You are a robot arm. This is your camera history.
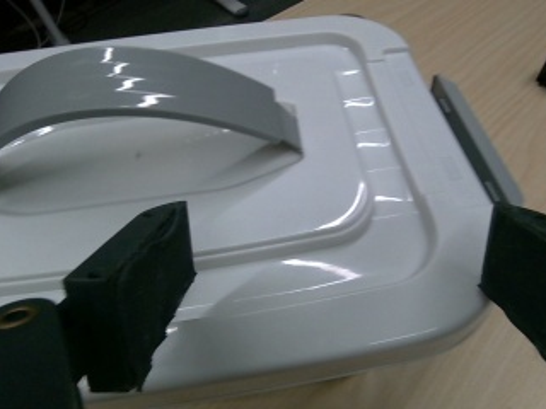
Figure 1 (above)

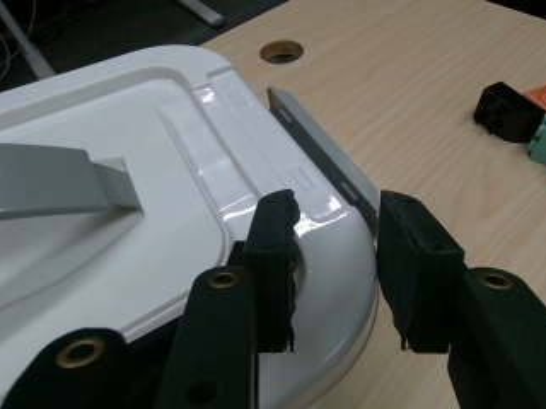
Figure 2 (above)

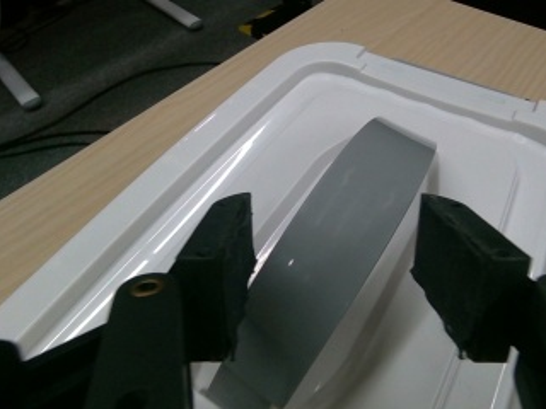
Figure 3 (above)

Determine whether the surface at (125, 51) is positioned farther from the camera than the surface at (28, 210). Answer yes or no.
yes
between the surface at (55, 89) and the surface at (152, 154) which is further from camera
the surface at (55, 89)
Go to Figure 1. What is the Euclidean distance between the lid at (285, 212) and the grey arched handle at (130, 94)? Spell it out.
six centimetres
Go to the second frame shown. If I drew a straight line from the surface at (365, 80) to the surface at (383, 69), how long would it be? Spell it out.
three centimetres
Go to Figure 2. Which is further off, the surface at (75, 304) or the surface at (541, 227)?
the surface at (541, 227)
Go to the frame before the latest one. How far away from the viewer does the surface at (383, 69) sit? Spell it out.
thirty-eight centimetres
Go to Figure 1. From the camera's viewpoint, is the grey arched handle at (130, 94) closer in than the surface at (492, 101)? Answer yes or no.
yes
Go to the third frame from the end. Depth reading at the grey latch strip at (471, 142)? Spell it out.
fifteen centimetres
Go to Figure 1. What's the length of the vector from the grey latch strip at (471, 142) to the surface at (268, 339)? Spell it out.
twelve centimetres
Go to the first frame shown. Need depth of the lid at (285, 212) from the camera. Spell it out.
thirteen centimetres
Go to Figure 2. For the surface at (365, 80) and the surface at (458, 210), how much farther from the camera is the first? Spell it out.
ten centimetres
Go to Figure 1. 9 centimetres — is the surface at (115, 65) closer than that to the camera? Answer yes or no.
no
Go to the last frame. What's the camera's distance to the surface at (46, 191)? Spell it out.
thirty-five centimetres
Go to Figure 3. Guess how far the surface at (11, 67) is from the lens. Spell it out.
one hundred sixty-one centimetres
